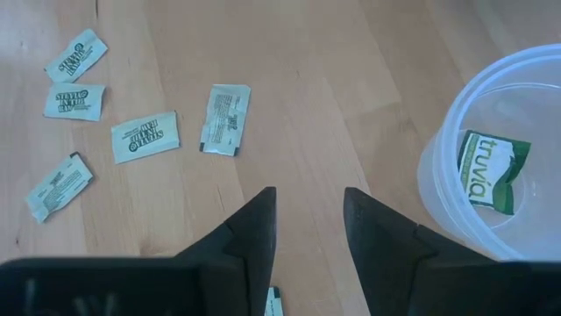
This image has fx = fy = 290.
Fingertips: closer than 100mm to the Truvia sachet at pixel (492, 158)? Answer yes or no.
No
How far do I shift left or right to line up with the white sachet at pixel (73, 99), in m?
0.207m left
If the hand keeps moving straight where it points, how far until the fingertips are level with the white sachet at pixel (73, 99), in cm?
Around 17.5cm
